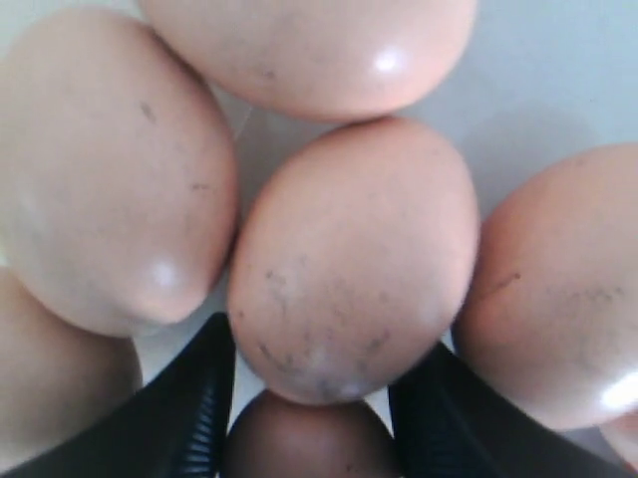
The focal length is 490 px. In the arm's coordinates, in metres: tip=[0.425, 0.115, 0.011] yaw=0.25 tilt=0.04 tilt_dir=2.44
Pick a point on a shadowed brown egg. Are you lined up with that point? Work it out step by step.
Shadowed brown egg: at (309, 442)
Where the gripper would land: (315, 349)
Error right in the picture ≈ 0.000 m
Error up in the picture ≈ 0.003 m
Picture right, in the arm's axes = (cos(yaw), sin(yaw)) = (cos(0.25), sin(0.25)) = (0.969, 0.247)
Picture up, in the arm's axes = (-sin(yaw), cos(yaw)) = (-0.247, 0.969)
Move = error right × picture right + error up × picture up = 0.000 × (0.969, 0.247) + 0.003 × (-0.247, 0.969) = (-0.001, 0.003) m
Goal = tip + move = (0.425, 0.115) + (-0.001, 0.003) = (0.424, 0.118) m
Distance to move = √((-0.001)² + 0.003²) = 0.003 m
Lined up (within 0.02 m)? 0.003 < 0.02, so yes
